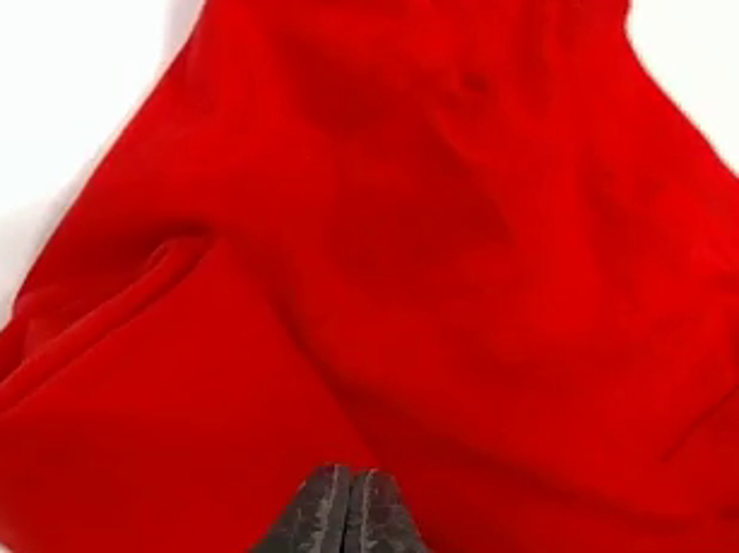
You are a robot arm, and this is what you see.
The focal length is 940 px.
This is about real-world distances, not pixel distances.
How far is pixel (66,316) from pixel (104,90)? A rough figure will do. 6 centimeters.
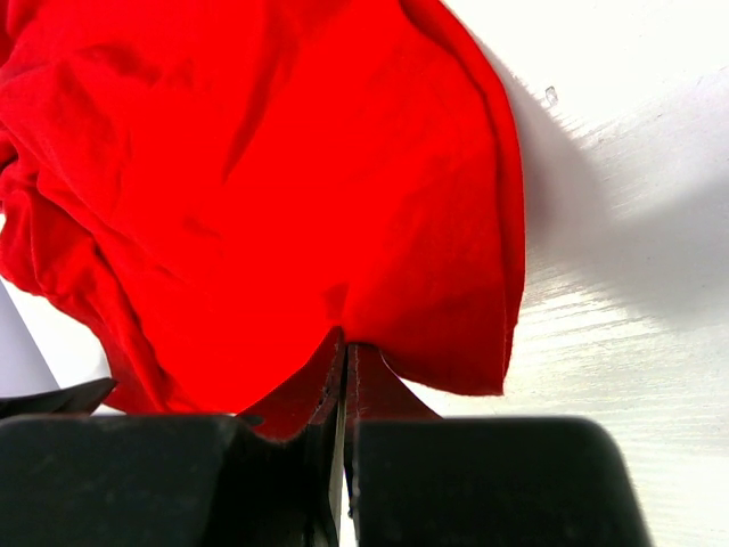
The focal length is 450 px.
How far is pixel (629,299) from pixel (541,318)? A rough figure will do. 3 centimeters.
